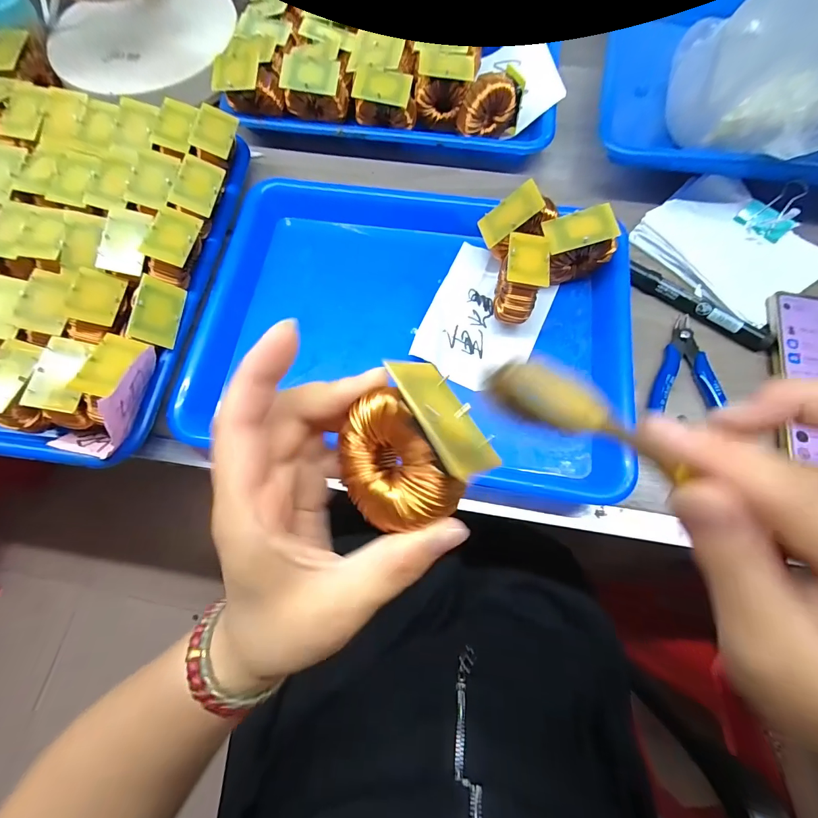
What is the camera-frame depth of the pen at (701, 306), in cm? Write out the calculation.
Opposite edges: (630, 274), (771, 346)
Real span parallel to the image plane: about 13.3 cm
Apparent span = sqrt((771 - 630)^2 + (346 - 274)^2) = 158 px
Focal length: about 380 px
Depth = focal length * real span / apparent span = 380 * 13.3 / 158 = 32.0 cm
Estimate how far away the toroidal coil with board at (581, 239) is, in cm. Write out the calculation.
Opposite edges: (549, 254), (620, 231)
Real span parallel to the image plane: about 6.1 cm
Apparent span = sqrt((620 - 549)^2 + (254 - 231)^2) = 75 px
Depth = focal length * real span / apparent span = 380 * 6.1 / 75 = 30.9 cm
